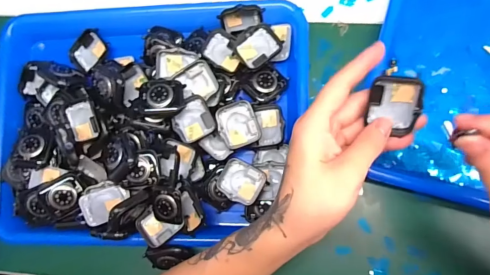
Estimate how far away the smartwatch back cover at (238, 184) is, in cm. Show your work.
Edges: (221, 171), (259, 193)
Physical span ~ 4.4 cm
Apparent span = sqrt((259 - 221)**2 + (193 - 171)**2) = 44 px
Focal length ~ 340 px
Distance = focal length * physical span / apparent span = 340 * 4.4 / 44 = 34.0 cm
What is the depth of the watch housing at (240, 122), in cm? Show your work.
Edges: (229, 103), (245, 146)
Physical span ~ 4.5 cm
Apparent span = sqrt((245 - 229)**2 + (146 - 103)**2) = 46 px
Distance = focal length * physical span / apparent span = 340 * 4.5 / 46 = 33.3 cm
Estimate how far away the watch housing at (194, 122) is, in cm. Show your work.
Edges: (186, 100), (206, 136)
Physical span ~ 4.1 cm
Apparent span = sqrt((206 - 186)**2 + (136 - 100)**2) = 41 px
Distance = focal length * physical span / apparent span = 340 * 4.1 / 41 = 34.0 cm
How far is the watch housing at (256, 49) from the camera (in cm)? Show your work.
Edges: (239, 58), (275, 34)
Physical span ~ 4.4 cm
Apparent span = sqrt((275 - 239)**2 + (58 - 34)**2) = 43 px
Distance = focal length * physical span / apparent span = 340 * 4.4 / 43 = 34.8 cm
